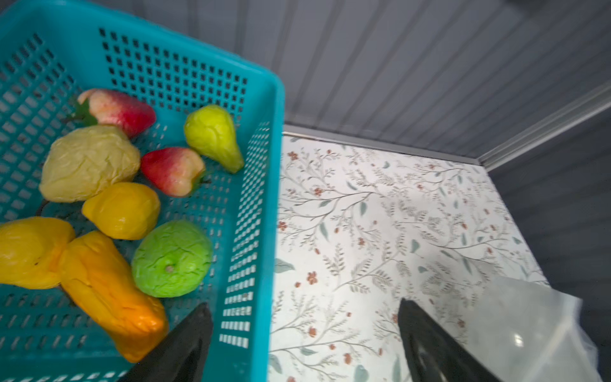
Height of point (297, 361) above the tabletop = 0.0 cm.
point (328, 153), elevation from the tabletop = 0.0 cm.
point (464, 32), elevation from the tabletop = 22.0 cm.
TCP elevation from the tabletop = 19.2 cm.
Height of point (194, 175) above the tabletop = 4.2 cm.
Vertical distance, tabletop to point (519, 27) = 25.3 cm.
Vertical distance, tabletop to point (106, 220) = 4.7 cm.
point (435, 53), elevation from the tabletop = 18.2 cm.
